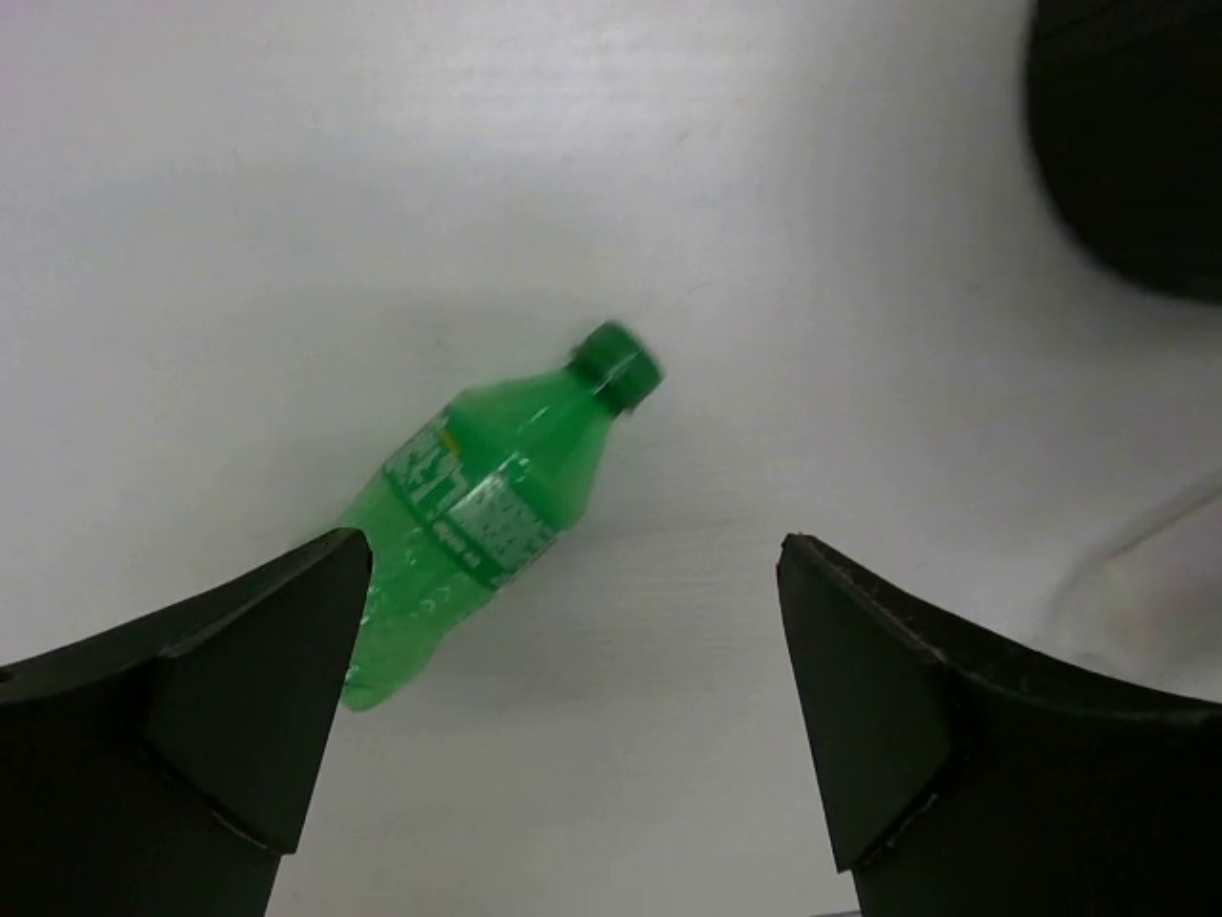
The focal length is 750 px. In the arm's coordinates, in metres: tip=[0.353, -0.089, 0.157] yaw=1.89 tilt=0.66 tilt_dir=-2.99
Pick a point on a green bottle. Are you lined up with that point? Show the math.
Green bottle: at (489, 482)
Spot straight below the gripper: (548, 465)
Error right in the image ≈ -0.018 m
Error up in the image ≈ -0.004 m
Image right, in the arm's axes = (cos(yaw), sin(yaw)) = (cos(1.89), sin(1.89)) = (-0.314, 0.949)
Image up, in the arm's axes = (-sin(yaw), cos(yaw)) = (-0.949, -0.314)
Move = error right × image right + error up × image up = -0.018 × (-0.314, 0.949) + (-0.004) × (-0.949, -0.314) = (0.009, -0.016) m
Target = tip + move = (0.353, -0.089) + (0.009, -0.016) = (0.362, -0.105) m
Distance to move = √(0.009² + (-0.016)²) = 0.018 m
Lined up (within 0.02 m)? 0.018 < 0.02, so yes
